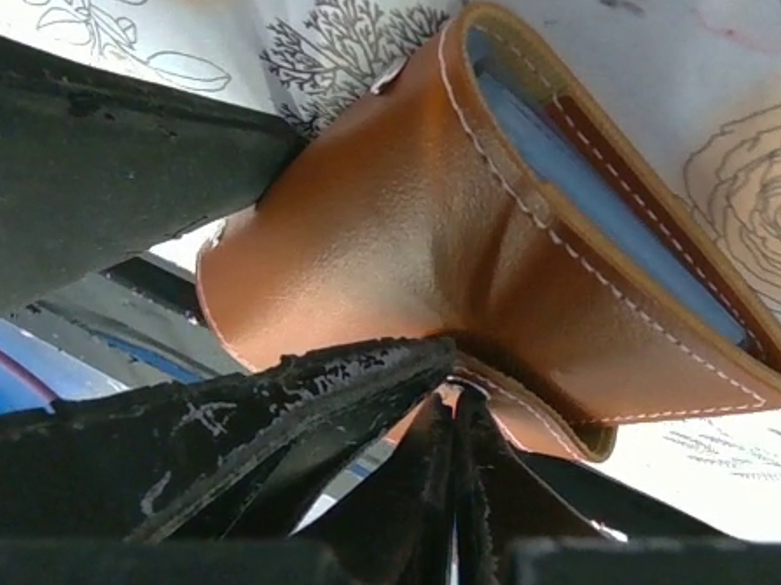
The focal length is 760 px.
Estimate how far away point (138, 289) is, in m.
0.25
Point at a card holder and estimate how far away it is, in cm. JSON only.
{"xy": [470, 219], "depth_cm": 10.3}
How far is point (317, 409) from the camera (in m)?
0.09
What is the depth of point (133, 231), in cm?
12.7
